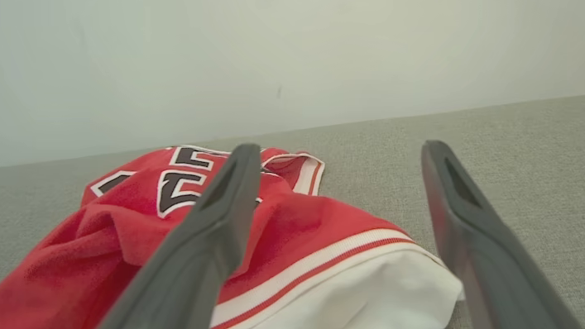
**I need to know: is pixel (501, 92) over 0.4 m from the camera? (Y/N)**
Y

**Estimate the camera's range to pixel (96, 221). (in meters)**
0.190

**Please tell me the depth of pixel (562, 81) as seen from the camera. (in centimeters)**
53.6

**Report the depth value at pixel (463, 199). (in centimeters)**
8.9

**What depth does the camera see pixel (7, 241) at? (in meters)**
0.378

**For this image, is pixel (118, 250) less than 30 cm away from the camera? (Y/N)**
Y

